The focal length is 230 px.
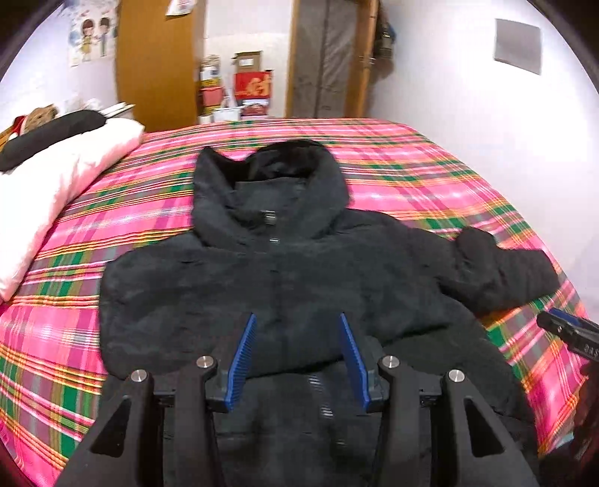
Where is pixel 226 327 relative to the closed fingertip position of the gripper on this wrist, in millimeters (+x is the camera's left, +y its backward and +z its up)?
(69, -86, -35)

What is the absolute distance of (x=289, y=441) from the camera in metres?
0.149

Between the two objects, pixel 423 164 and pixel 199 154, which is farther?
pixel 423 164

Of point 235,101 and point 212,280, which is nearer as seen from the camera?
point 212,280

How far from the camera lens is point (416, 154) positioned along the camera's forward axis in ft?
2.266

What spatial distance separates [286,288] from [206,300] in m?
0.086

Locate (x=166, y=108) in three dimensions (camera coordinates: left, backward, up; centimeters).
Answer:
(118.8, -154.6, 136.9)

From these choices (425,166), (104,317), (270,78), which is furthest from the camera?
(270,78)

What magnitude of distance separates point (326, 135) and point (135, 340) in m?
0.883

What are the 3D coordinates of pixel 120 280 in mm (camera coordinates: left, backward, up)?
(205, -213, -27)

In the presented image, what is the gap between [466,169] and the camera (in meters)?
0.602

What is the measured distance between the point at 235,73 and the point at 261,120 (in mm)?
1527

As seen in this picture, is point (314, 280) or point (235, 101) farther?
point (235, 101)

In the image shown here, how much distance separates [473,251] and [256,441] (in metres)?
0.386

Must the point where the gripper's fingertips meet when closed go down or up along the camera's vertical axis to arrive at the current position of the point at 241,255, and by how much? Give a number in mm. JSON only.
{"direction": "up", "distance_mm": 38}

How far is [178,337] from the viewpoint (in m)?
0.207

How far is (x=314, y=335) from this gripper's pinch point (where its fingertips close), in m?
0.092

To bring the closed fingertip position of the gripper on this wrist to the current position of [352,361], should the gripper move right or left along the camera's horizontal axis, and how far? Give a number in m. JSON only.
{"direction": "right", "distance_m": 0.023}

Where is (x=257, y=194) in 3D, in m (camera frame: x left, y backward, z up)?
(0.063, -0.369, 0.104)

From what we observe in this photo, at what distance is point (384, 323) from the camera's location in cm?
22.7

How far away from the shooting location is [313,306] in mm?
230

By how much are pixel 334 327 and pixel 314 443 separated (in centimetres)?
11.4

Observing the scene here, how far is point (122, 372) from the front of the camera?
16.4 cm

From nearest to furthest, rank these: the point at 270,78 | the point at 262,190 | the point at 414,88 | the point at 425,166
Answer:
the point at 262,190
the point at 425,166
the point at 414,88
the point at 270,78

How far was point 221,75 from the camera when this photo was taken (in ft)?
5.803

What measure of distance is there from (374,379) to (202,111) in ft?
8.251

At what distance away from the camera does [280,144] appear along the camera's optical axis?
1.375 feet
